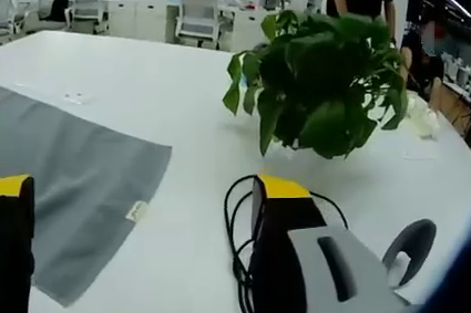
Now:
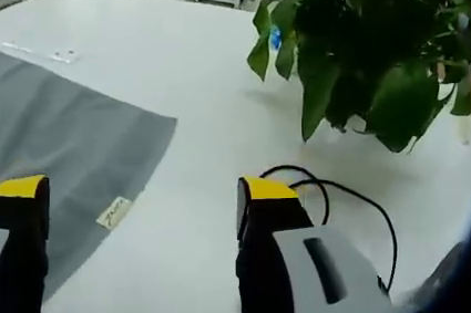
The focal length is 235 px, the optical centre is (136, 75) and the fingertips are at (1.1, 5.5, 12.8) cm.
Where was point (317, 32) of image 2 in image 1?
[273, 80]
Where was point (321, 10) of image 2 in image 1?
[276, 66]
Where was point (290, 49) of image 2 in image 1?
[253, 92]
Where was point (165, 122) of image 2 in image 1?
[162, 149]
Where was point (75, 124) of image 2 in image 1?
[94, 154]
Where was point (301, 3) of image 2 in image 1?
[262, 61]
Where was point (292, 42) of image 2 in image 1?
[254, 88]
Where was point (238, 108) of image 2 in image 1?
[218, 137]
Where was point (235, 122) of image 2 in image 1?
[214, 147]
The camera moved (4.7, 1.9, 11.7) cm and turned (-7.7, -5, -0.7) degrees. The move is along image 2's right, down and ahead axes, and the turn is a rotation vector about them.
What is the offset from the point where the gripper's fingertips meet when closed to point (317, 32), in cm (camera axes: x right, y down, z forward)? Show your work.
Same point in image 1: (273, 80)
Lens distortion: too large to triangulate
Depth by eye ≈ 20.7 cm
Right of the camera ≈ 20.7 cm
Down from the camera ≈ -4.9 cm
Offset = (right, down, depth) − fingertips = (20.7, -4.9, 20.7) − (1.1, 5.5, 12.8) = (19.6, -10.4, 7.9) cm
Between the fingers? no
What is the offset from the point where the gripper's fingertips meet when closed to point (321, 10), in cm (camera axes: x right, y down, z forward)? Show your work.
Same point in image 1: (276, 66)
Lens distortion: too large to triangulate
Depth by eye ≈ 19.7 cm
Right of the camera ≈ 21.0 cm
Down from the camera ≈ -7.4 cm
Offset = (right, down, depth) − fingertips = (21.0, -7.4, 19.7) − (1.1, 5.5, 12.8) = (19.9, -12.9, 6.9) cm
Between the fingers? no
